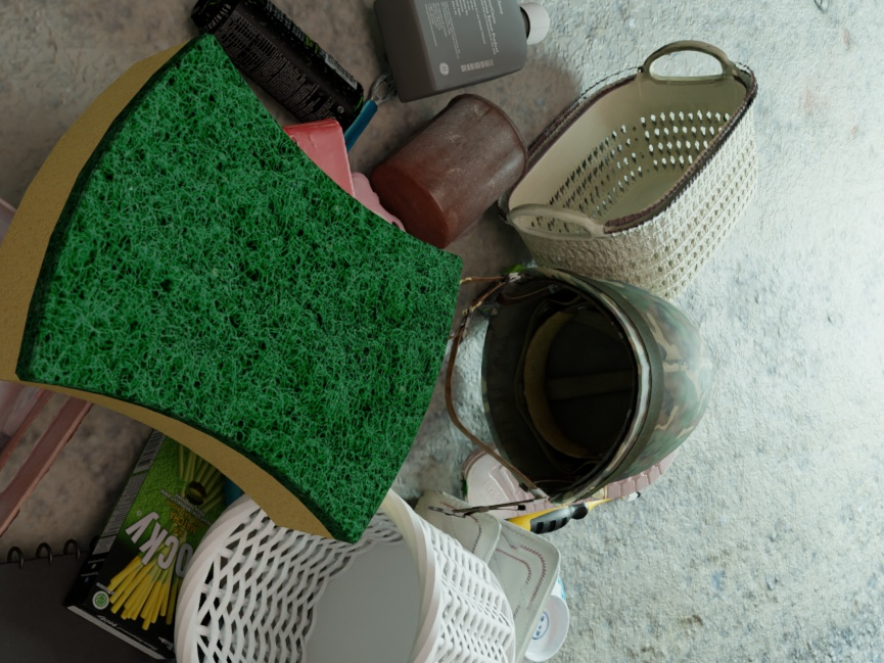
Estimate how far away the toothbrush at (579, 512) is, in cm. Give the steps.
Opposite edges: (510, 521), (639, 493)
Physical span across the line of sight: about 13.5 cm
Span in the image = sqrt((639 - 510)^2 + (521 - 493)^2) = 132 px
Focal length: about 940 px
Distance from the camera = focal length * physical span / span in the image = 940 * 13.5 / 132 = 96.1 cm
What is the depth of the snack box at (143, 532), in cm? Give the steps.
Opposite edges: (204, 459), (115, 635)
Physical span across the line of sight: about 14.0 cm
Span in the image = sqrt((204 - 115)^2 + (635 - 459)^2) = 197 px
Distance from the camera = focal length * physical span / span in the image = 940 * 14.0 / 197 = 66.8 cm
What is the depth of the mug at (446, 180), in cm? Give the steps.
Opposite edges: (395, 217), (510, 117)
Physical span across the line of sight: about 12.8 cm
Span in the image = sqrt((510 - 395)^2 + (217 - 117)^2) = 152 px
Distance from the camera = focal length * physical span / span in the image = 940 * 12.8 / 152 = 79.2 cm
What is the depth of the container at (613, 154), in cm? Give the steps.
Opposite edges: (716, 46), (565, 270)
Physical span across the line of sight: about 24.6 cm
Span in the image = sqrt((716 - 565)^2 + (270 - 46)^2) = 270 px
Distance from the camera = focal length * physical span / span in the image = 940 * 24.6 / 270 = 85.6 cm
